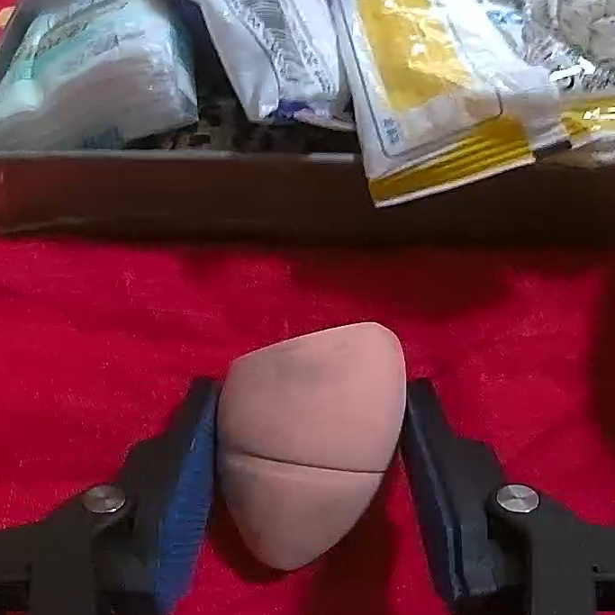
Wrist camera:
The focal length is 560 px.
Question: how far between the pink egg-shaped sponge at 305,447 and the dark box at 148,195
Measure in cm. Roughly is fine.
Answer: About 7 cm.

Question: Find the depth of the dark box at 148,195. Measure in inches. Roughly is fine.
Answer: About 5 in.

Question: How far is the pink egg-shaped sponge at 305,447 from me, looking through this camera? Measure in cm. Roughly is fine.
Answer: About 10 cm.

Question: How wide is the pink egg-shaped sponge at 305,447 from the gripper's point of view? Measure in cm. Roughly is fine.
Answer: About 3 cm.

